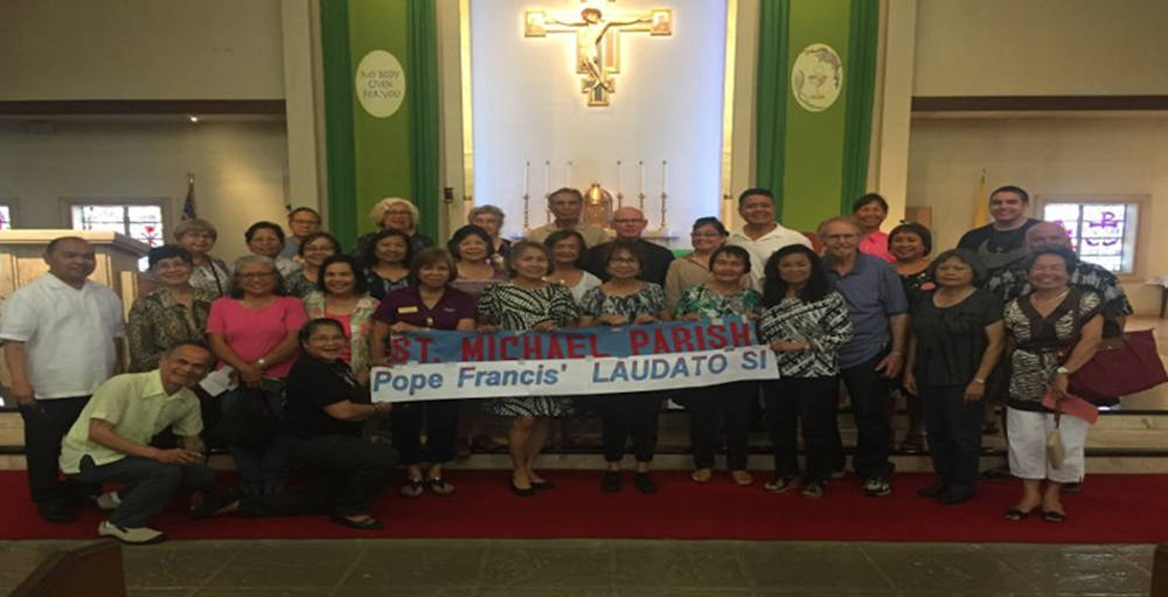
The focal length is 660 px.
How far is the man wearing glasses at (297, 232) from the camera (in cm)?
478.9
